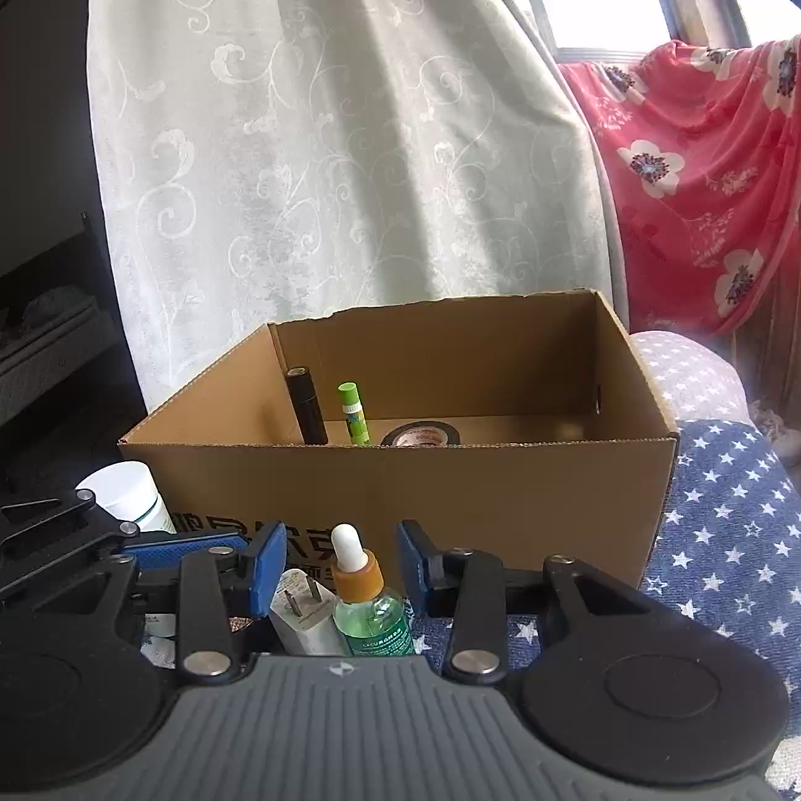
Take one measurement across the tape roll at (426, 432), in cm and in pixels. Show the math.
Actual size ≈ 5.9 cm
Edges: (388, 433), (458, 433)
Size in the image = 458 − 388 = 70 px
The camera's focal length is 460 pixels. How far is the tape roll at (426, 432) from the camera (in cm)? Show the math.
Depth = focal length × actual size / size in the image = 460 × 5.9 / 70 = 38.8 cm
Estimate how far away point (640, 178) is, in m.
0.979
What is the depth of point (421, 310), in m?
0.374
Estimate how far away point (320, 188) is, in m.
0.736
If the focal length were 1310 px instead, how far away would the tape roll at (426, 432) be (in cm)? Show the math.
Depth = focal length × actual size / size in the image = 1310 × 5.9 / 70 = 110.4 cm
